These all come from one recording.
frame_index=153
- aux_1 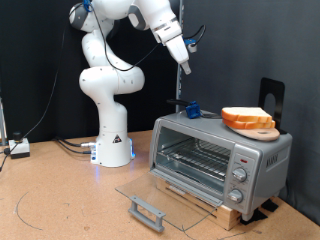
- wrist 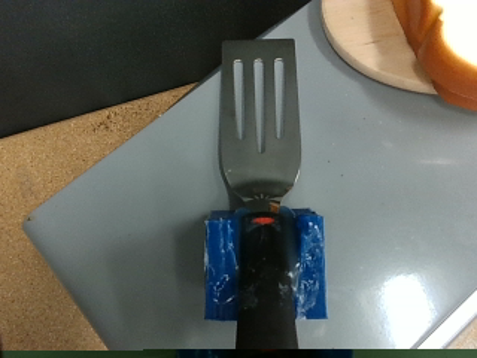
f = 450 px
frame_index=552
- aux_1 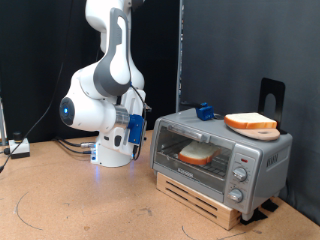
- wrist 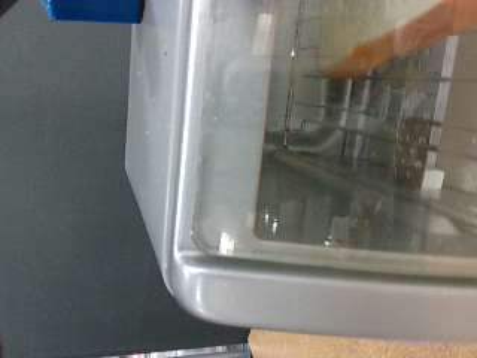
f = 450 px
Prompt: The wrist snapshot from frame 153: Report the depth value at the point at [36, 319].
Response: 461 mm.

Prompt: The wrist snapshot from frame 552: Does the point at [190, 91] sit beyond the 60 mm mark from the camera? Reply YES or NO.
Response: YES.

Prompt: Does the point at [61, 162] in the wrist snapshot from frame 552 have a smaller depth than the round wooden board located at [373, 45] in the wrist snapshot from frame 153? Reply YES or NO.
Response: NO.

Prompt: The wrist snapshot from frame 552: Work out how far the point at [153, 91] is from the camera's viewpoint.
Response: 183 mm.

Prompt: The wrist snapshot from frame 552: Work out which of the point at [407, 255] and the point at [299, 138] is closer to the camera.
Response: The point at [407, 255].

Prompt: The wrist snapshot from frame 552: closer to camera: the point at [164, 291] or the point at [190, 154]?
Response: The point at [190, 154].

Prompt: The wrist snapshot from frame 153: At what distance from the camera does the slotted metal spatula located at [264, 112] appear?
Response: 246 mm.

